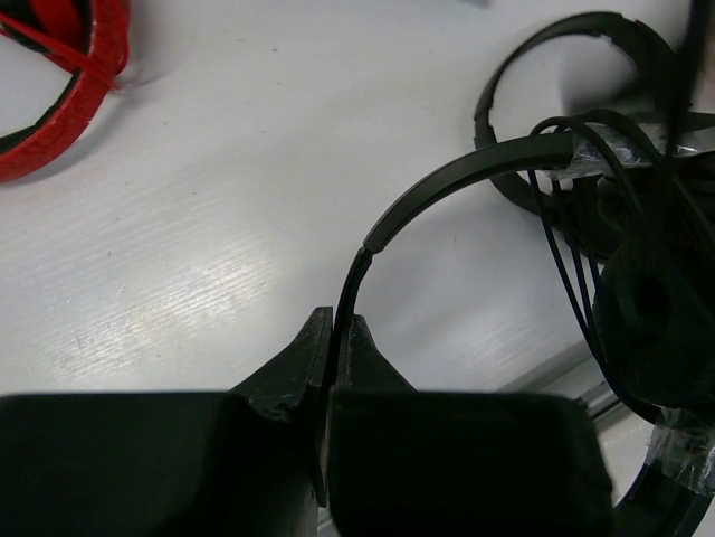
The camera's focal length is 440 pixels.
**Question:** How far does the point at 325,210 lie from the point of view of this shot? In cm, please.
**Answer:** The depth is 29.6 cm.

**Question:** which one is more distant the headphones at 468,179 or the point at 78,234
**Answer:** The point at 78,234 is farther.

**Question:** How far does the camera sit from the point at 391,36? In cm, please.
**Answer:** Estimated at 30.7 cm.

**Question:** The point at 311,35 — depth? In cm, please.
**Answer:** Roughly 29.8 cm from the viewpoint.

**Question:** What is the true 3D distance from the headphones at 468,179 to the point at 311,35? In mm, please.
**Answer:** Best guess: 232 mm.

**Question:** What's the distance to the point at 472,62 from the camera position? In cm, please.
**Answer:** 31.6 cm or so.

